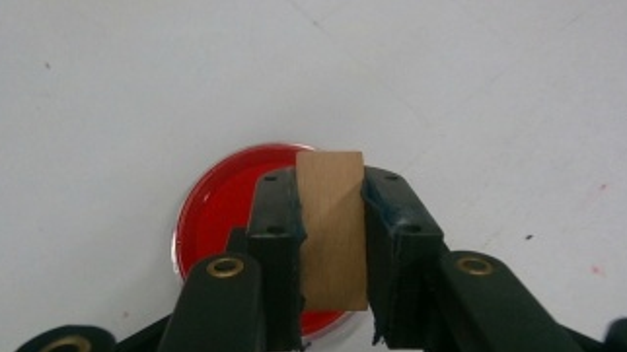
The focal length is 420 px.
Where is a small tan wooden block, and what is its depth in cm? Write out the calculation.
Location: (330, 170)
Edges: (329, 151), (334, 309)
Span in pixels = √((334 - 329)² + (309 - 151)²) = 158 px
Real span ≈ 3.9 cm
Depth = focal length × real span / span in pixels = 420 × 3.9 / 158 = 10.4 cm
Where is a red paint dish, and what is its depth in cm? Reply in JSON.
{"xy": [215, 211], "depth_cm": 16.4}
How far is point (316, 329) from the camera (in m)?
0.15
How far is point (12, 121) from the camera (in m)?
0.19
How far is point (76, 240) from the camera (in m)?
0.17
